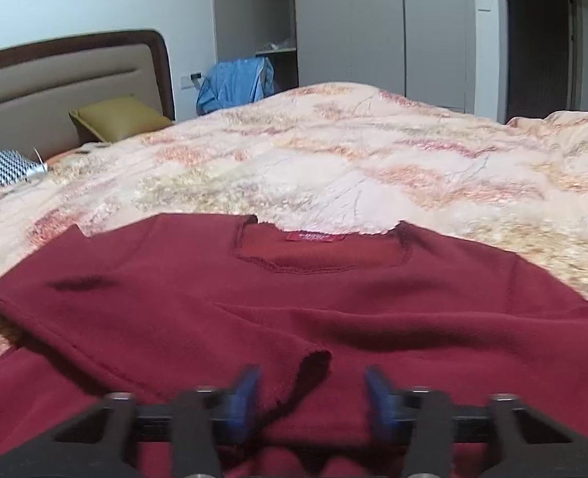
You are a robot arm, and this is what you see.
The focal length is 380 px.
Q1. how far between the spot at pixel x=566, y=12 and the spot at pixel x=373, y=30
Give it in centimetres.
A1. 241.3

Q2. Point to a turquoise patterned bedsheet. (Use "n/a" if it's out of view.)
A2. n/a

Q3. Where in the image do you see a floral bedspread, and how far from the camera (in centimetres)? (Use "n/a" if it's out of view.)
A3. x=411, y=159, 67.2cm

